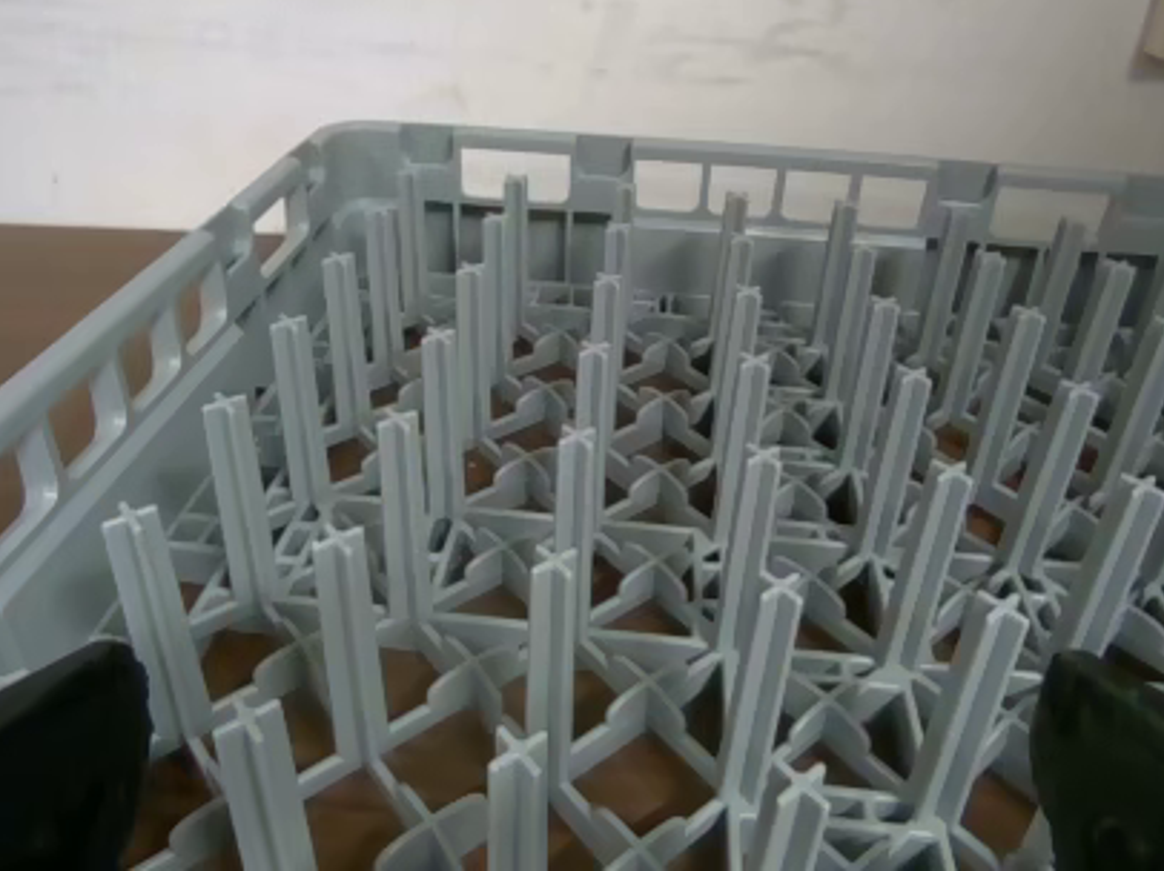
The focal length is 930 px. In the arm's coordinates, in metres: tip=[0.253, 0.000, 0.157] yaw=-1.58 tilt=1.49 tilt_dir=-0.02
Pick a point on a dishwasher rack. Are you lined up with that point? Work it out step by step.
Dishwasher rack: at (766, 499)
Going straight down, the gripper lands: below the image
Gap right in the image: about 0.055 m
Gap up in the image: about 0.144 m
Image right, in the arm's axes = (cos(yaw), sin(yaw)) = (cos(-1.58), sin(-1.58)) = (-0.009, -1.000)
Image up, in the arm's axes = (-sin(yaw), cos(yaw)) = (1.000, -0.009)
Move = gap right * image right + gap up * image up = 0.055 * (-0.009, -1.000) + 0.144 * (1.000, -0.009) = (0.144, -0.056) m
Target = tip + move = (0.253, 0.000) + (0.144, -0.056) = (0.397, -0.056) m
Distance to move = sqrt(0.144^2 + (-0.056)^2) = 0.155 m
Lined up (within 0.02 m)? 0.155 >= 0.02, so no
